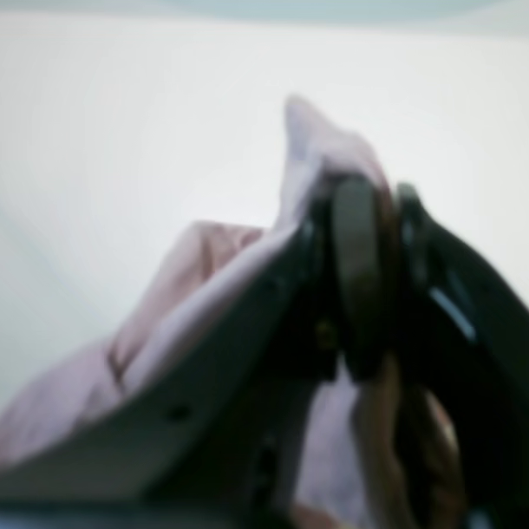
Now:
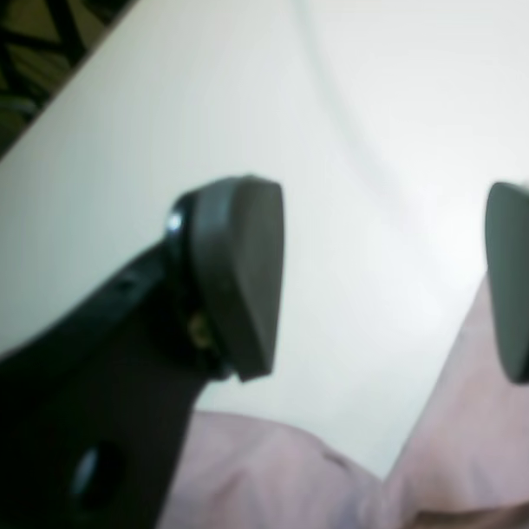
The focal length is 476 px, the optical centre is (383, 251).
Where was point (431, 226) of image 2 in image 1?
[43, 243]
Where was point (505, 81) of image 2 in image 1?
[93, 130]
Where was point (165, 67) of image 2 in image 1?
out of view
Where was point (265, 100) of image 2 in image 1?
out of view
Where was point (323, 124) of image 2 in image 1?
out of view
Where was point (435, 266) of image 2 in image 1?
[45, 269]
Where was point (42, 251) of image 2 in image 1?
out of view
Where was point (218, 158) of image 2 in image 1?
out of view
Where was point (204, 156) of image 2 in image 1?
out of view
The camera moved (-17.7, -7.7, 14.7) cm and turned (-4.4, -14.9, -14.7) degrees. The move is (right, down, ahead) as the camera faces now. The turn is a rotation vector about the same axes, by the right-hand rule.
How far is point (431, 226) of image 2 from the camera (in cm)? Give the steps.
In image 1: (43, 243)
Lens distortion: small
Without the rotation = (43, 243) rotated by (4.4, 14.9, 14.7) degrees = (216, 149)
Disparity in x = 216 - 431 = -215 px
Pixels from centre = 216 - 383 = -167 px
Depth = (focal length * move right - pixels from centre * move ahead) / disparity = (476 * (-17.7) - (-167) * 14.7) / (-215) = (-8425.2 - (-2454.9)) / (-215) = -5970.3 / (-215) = 27.8 cm
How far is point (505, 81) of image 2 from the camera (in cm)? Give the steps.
In image 1: (93, 130)
Lens distortion: small
Without the rotation = (93, 130) rotated by (4.4, 14.9, 14.7) degrees = (276, 55)
Disparity in x = 276 - 505 = -229 px
Pixels from centre = 276 - 383 = -107 px
Depth = (focal length * move right - pixels from centre * move ahead) / disparity = (476 * (-17.7) - (-107) * 14.7) / (-229) = (-8425.2 - (-1572.9)) / (-229) = -6852.3 / (-229) = 29.9 cm
